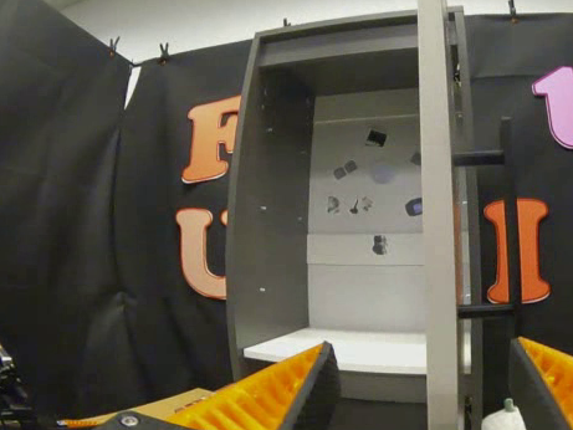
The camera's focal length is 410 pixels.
Q: Is it more than 0.6 metres from the camera to the cabinet at (353,230)? Answer in JSON.
A: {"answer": true}
Q: The door at (435,230) is how far from the camera? In m, please. Answer in JSON.
A: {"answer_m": 0.176}
Q: is the spot at (415,306) more distant from the lens than the spot at (162,250)
Answer in JSON.
A: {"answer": false}
Q: Can you measure the cabinet at (353,230) to the door at (435,230)? In m, please. Answer in JSON.
A: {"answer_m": 0.659}
Q: I want to know how far the spot at (494,127) is from the camera. In m, please. Answer in JSON.
A: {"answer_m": 0.983}
Q: Along the viewing direction, how far away is the spot at (230,425)? In m, please. Answer in JSON.
A: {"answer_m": 0.105}
Q: What depth does the camera see the spot at (198,86) at? In m, please. Answer in JSON.
A: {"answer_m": 1.218}
